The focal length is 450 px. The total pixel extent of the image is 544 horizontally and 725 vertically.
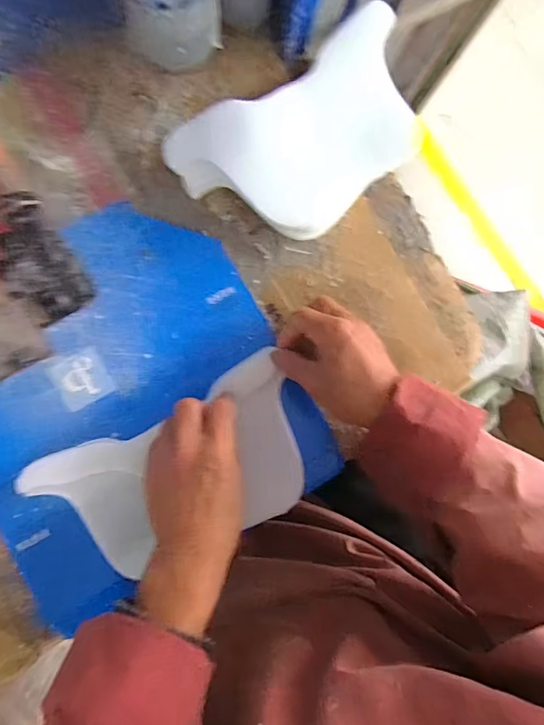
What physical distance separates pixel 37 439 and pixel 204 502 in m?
0.178

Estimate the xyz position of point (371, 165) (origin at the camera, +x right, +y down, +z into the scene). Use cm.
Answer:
(9.9, -19.8, 45.5)

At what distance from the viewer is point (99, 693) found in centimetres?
25.5

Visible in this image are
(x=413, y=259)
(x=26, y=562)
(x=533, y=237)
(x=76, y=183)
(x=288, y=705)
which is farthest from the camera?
(x=533, y=237)

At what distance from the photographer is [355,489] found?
19.34 inches

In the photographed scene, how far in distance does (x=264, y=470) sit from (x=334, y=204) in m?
0.267

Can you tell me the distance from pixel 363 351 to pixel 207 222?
0.204 meters

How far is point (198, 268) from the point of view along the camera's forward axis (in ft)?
1.405

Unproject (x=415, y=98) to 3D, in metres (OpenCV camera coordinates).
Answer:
(0.326, -0.601, 1.042)

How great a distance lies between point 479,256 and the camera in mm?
1119

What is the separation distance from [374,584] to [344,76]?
477mm

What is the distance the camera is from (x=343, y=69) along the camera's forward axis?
43.3cm

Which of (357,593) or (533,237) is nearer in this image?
(357,593)

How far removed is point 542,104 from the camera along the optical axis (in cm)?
142.5

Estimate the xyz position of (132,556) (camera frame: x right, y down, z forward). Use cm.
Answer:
(-12.1, 16.7, 38.1)

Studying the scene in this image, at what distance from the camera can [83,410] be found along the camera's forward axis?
0.403 metres

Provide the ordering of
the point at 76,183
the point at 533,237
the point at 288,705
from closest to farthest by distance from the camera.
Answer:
the point at 288,705
the point at 76,183
the point at 533,237

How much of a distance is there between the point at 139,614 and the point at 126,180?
0.373m

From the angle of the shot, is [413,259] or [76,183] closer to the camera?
[76,183]

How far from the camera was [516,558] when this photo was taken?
0.304 metres

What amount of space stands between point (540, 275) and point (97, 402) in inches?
55.25

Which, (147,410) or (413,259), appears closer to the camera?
(147,410)

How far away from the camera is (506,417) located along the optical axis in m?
0.989
